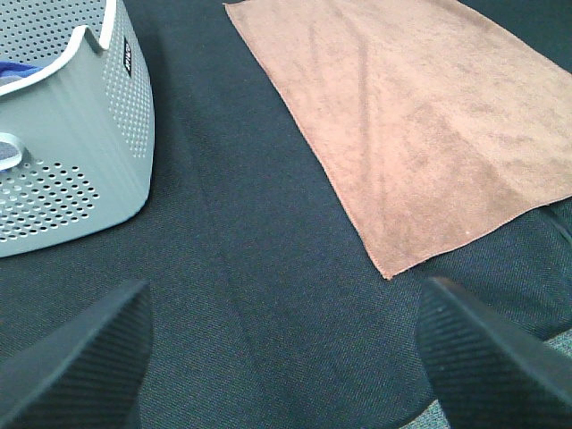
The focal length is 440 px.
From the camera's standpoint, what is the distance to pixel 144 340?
0.114 m

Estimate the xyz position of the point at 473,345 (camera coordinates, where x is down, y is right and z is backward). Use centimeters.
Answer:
(3.1, 3.9, -9.2)

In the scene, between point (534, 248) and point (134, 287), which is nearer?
point (134, 287)

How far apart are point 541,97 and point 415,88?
139 mm

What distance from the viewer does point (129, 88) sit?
0.452m

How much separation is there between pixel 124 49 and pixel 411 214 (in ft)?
1.118

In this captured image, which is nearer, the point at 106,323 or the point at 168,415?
the point at 106,323

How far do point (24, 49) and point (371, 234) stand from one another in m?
0.524

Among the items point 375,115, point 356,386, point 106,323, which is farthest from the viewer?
point 375,115

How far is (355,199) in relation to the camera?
45.0 cm

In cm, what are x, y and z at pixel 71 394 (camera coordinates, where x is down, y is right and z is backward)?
(3.5, -3.7, -7.8)

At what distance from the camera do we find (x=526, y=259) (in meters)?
0.384

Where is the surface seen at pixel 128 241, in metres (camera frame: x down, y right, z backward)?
(0.048, -0.159, -0.453)

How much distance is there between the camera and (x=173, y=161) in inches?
20.38

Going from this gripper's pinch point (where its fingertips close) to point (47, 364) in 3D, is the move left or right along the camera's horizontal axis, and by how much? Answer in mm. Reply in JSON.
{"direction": "left", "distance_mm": 41}

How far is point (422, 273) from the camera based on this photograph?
389 millimetres

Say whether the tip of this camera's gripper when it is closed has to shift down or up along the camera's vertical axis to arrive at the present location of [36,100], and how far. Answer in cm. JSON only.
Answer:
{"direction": "up", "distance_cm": 9.9}

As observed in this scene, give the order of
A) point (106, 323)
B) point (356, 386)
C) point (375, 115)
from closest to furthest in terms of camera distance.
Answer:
point (106, 323)
point (356, 386)
point (375, 115)

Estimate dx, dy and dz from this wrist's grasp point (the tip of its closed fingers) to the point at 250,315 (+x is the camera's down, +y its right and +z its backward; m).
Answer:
(0.073, -0.029, -0.263)

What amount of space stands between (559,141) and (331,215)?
0.825 ft

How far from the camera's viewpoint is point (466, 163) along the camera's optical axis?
0.460 meters

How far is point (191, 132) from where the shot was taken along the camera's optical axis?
54.5cm

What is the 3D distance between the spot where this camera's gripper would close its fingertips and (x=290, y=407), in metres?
0.248

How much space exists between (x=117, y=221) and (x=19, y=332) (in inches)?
5.14

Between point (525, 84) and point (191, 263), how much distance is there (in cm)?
43.3

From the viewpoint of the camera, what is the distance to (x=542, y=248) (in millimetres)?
388
